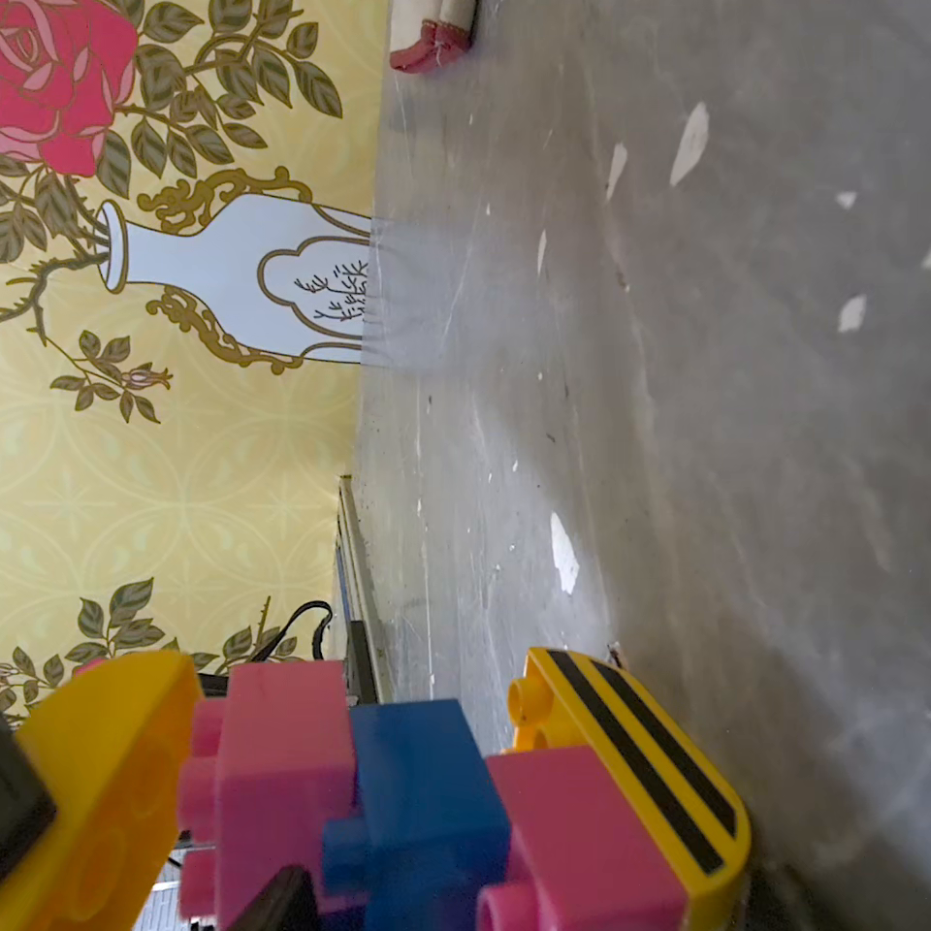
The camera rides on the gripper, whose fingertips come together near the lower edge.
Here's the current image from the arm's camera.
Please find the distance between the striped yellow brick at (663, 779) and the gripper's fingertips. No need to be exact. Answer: Close to 3 cm.
